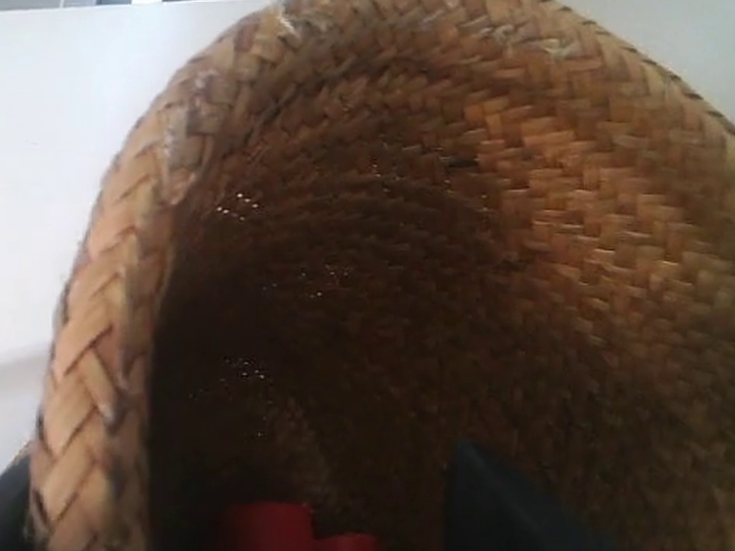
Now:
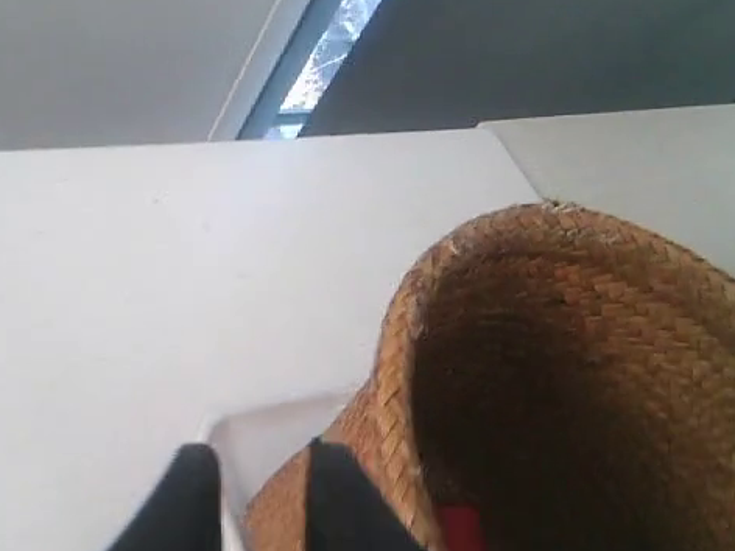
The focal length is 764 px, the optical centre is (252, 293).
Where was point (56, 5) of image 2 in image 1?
out of view
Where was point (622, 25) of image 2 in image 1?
out of view
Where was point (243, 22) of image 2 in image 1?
out of view
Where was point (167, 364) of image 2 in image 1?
out of view
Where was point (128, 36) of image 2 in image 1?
out of view
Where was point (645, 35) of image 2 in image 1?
out of view
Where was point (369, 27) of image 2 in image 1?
out of view
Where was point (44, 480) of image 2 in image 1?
out of view
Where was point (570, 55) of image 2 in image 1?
out of view
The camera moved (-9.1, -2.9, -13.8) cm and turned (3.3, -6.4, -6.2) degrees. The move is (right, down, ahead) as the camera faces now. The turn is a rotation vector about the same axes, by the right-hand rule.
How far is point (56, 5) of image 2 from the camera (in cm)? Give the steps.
Match in image 1: out of view, so can't triangulate
Estimated depth ≈ 84.6 cm
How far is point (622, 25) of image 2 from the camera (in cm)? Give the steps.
Match in image 1: out of view, so can't triangulate
Estimated depth ≈ 136.8 cm
